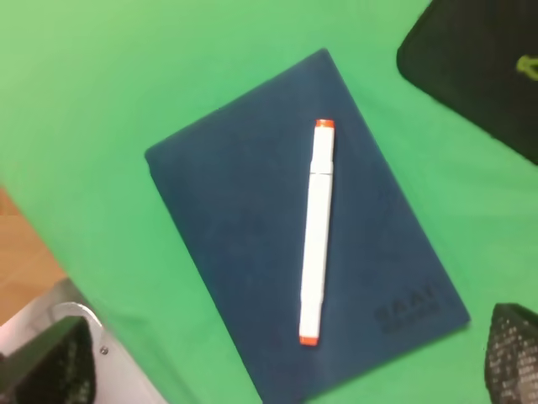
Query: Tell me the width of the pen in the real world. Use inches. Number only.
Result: 0.6
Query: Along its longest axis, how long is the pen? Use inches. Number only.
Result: 6.4
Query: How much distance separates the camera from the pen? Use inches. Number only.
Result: 14.6
